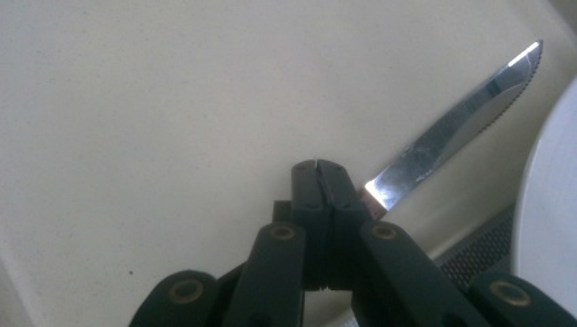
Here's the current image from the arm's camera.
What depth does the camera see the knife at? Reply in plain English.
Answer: Roughly 129 mm from the viewpoint.
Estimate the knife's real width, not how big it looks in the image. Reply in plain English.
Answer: That'd be about 15 mm.
